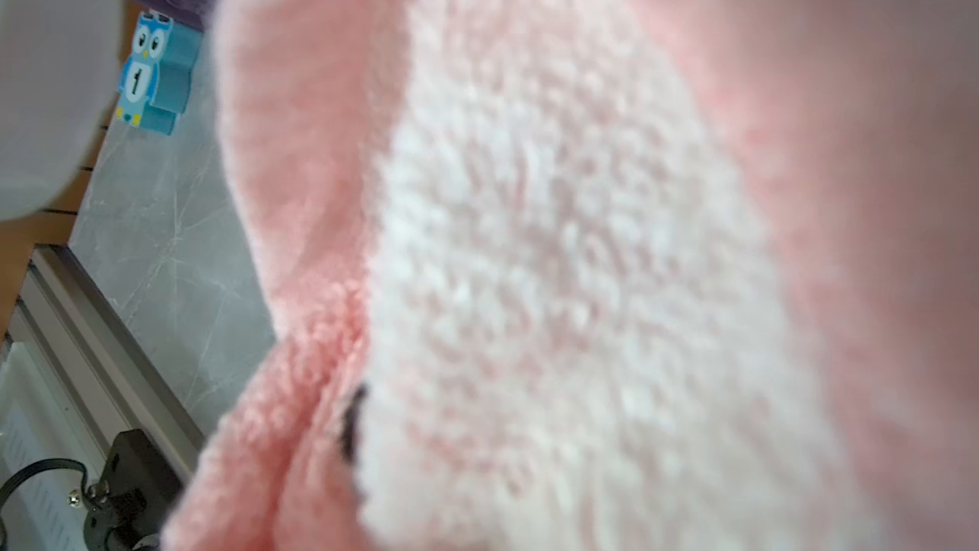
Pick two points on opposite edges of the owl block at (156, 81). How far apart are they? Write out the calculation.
Physical span ~ 6.7 cm
Edges: (143, 128), (173, 21)
Span in pixels = sqrt((173 - 143)**2 + (128 - 21)**2) = 111 px
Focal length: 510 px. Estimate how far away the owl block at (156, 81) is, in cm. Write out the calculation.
Depth = focal length * physical span / span in pixels = 510 * 6.7 / 111 = 30.8 cm
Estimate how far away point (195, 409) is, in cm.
29.0
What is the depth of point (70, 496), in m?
0.32
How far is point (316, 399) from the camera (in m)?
0.07
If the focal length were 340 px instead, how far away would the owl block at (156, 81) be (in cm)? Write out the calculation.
Depth = focal length * physical span / span in pixels = 340 * 6.7 / 111 = 20.5 cm
